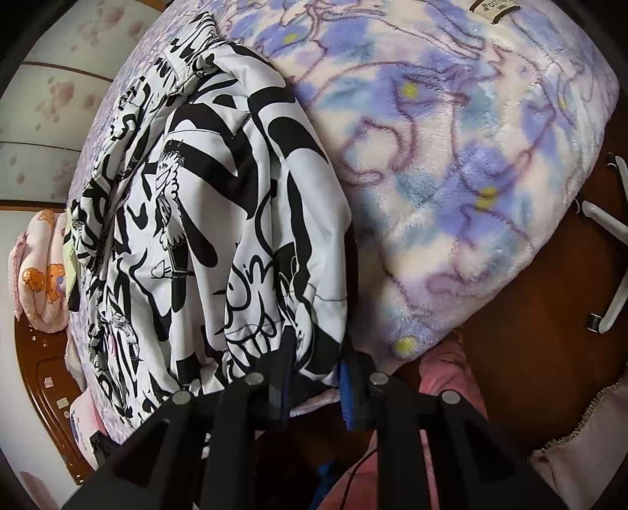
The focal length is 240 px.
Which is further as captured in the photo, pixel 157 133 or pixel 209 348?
pixel 157 133

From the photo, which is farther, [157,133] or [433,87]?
[157,133]

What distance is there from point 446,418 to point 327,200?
0.086 meters

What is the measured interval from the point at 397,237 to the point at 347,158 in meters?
0.047

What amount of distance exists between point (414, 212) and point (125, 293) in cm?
23.5

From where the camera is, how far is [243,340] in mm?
127

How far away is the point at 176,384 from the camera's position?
146mm

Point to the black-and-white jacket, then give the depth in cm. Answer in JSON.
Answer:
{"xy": [204, 219], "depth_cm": 11.3}

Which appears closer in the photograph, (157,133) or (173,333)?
(173,333)

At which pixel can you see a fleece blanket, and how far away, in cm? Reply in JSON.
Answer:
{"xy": [471, 165], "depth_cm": 9.1}

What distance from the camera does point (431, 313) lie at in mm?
109

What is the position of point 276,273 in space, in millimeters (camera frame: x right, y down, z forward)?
(-19, 2, 120)

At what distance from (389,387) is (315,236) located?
6.5 cm

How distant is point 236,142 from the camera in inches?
4.43

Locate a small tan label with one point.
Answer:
[495, 5]

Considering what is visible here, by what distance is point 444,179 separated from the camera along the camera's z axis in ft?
0.319

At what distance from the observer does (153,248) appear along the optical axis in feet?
0.595

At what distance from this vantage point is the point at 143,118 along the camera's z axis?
0.774ft

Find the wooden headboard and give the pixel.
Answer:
(42, 376)

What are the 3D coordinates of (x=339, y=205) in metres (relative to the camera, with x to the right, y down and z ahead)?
(0.009, -0.024, 0.090)

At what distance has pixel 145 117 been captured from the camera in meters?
0.234
